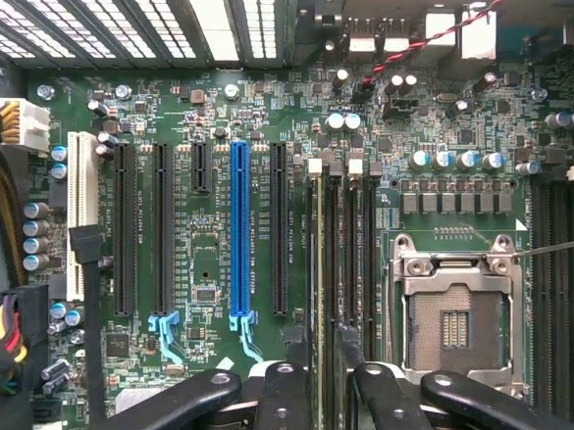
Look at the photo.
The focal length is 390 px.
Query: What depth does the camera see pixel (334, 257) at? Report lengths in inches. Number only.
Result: 8.1
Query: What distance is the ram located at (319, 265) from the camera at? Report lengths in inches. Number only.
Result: 8.1
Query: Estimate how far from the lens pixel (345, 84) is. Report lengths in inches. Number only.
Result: 8.2
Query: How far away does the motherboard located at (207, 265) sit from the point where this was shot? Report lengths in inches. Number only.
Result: 8.2
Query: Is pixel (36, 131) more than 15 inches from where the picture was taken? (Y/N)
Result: N.
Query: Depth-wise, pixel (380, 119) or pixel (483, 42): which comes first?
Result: pixel (483, 42)
